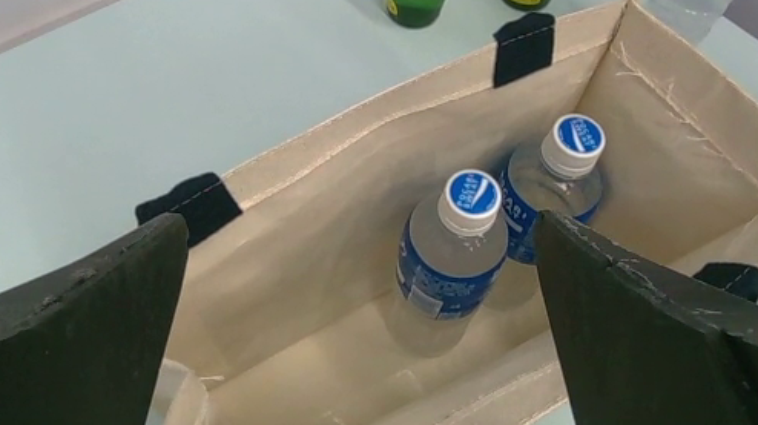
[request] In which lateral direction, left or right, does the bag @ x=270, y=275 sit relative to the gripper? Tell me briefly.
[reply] That's left.
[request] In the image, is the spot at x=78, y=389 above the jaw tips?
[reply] No.
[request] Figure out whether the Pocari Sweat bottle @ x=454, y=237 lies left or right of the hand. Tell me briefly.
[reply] From what I can see, right.
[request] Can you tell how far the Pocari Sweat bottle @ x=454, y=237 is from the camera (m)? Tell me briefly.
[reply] It's 0.332 meters away.
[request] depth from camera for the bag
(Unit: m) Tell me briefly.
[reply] Depth: 0.350 meters.
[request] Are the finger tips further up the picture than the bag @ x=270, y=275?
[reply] Yes.
